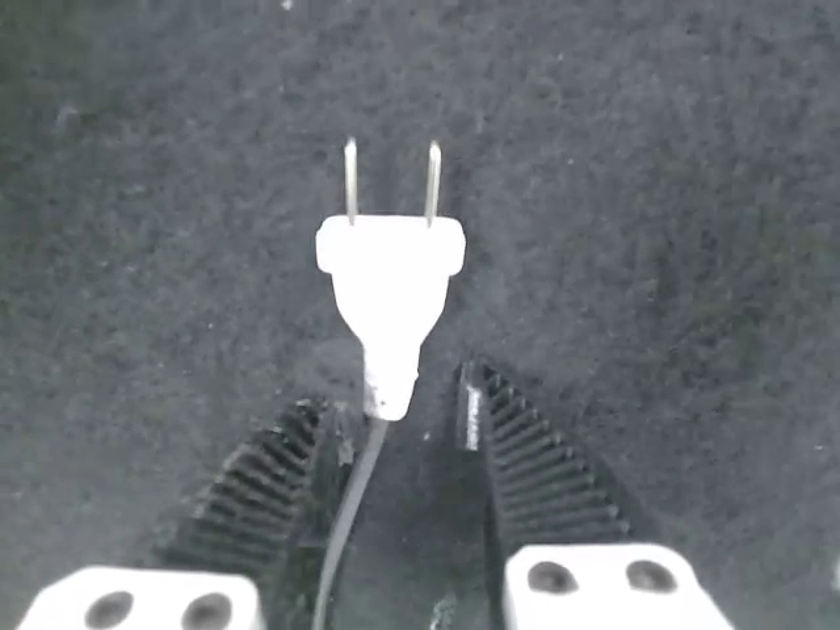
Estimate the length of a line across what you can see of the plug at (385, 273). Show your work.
Actual size ≈ 2.5 cm
Endpoints: (316, 251), (446, 293)
Size in pixels = √((446 - 316)² + (293 - 251)²) = 137 px
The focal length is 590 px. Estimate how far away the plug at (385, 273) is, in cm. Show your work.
Distance = focal length × actual size / size in pixels = 590 × 2.5 / 137 = 10.8 cm
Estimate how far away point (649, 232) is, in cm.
11.3
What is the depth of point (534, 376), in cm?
12.0
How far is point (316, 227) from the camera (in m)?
0.108
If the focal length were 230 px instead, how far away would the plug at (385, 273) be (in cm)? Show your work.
Distance = focal length × actual size / size in pixels = 230 × 2.5 / 137 = 4.2 cm
